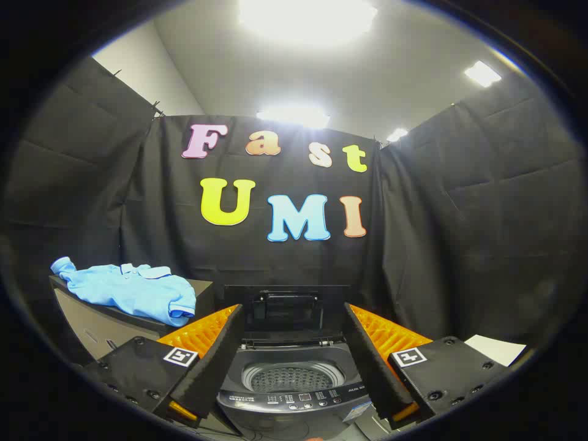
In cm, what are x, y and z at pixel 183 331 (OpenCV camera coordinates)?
(-6.8, 7.6, 9.0)

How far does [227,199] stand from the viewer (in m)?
1.121

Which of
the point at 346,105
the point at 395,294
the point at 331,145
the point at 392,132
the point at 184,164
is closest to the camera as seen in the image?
the point at 395,294

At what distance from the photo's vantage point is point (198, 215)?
3.450 ft

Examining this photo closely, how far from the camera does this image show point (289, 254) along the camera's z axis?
107.9 centimetres

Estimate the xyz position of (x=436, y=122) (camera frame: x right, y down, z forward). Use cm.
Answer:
(94.9, -77.6, 93.7)

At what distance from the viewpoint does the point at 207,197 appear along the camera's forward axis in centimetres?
109.1

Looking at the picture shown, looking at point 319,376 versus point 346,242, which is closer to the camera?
point 319,376

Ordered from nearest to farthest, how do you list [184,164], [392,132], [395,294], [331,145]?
[395,294], [184,164], [331,145], [392,132]

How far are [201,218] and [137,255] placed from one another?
46.4 cm

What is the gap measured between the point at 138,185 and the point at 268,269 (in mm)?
970

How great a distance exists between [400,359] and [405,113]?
11.226 ft

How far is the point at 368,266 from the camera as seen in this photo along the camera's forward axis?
1141 millimetres

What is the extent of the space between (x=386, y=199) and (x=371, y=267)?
1.695 ft

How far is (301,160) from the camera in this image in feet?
4.048

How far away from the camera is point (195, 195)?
42.13 inches

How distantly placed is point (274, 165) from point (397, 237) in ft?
2.941

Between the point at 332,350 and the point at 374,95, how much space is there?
123.16 inches

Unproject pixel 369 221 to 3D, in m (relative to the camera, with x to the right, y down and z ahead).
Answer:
(0.481, 0.004, 1.225)

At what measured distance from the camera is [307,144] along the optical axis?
1.277 meters

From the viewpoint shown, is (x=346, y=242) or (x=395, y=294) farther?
(x=346, y=242)

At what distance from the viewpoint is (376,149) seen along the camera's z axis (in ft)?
4.588

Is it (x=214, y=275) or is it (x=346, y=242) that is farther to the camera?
(x=346, y=242)
